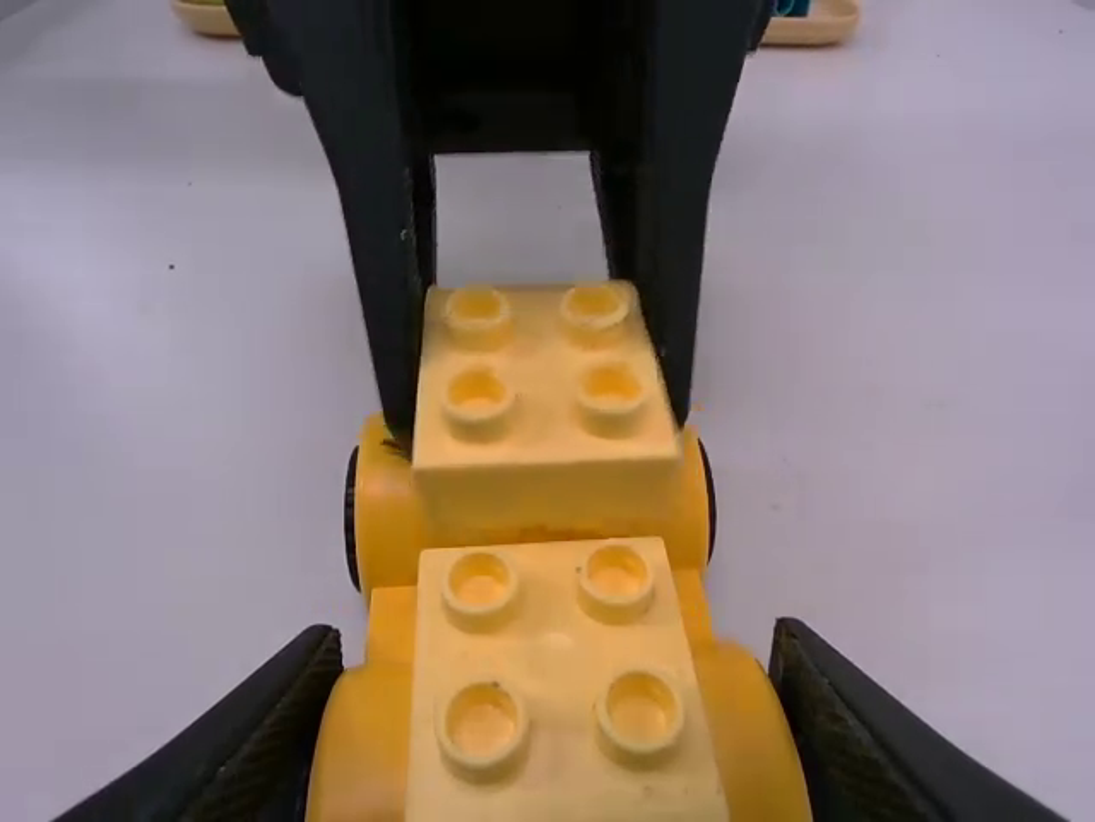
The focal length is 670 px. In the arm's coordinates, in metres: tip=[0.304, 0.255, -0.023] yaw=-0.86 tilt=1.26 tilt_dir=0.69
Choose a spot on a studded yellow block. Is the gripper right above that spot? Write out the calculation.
Studded yellow block: pixel (558, 667)
Going straight down, the gripper lands at: (554, 665)
Offset right in the image ≈ -0.001 m
Offset up in the image ≈ -0.011 m
Image right, in the arm's axes = (cos(yaw), sin(yaw)) = (cos(-0.86), sin(-0.86)) = (0.652, -0.758)
Image up, in the arm's axes = (-sin(yaw), cos(yaw)) = (0.758, 0.652)
Move = offset right * image right + offset up * image up = -0.001 * (0.652, -0.758) + (-0.011) * (0.758, 0.652) = (-0.009, -0.006) m
New position = tip + move = (0.304, 0.255) + (-0.009, -0.006) = (0.295, 0.249) m
Length of the move = sqrt((-0.009)^2 + (-0.006)^2) = 0.011 m
Lined up (within 0.02 m)? 0.011 < 0.02, so yes
